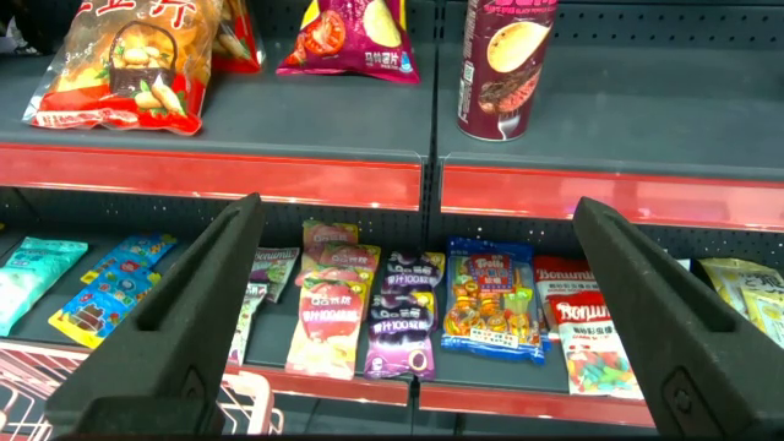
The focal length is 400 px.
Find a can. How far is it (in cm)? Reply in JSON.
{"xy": [507, 23], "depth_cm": 29.4}
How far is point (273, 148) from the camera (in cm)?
34.4
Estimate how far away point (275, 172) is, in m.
0.35
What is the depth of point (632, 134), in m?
0.36
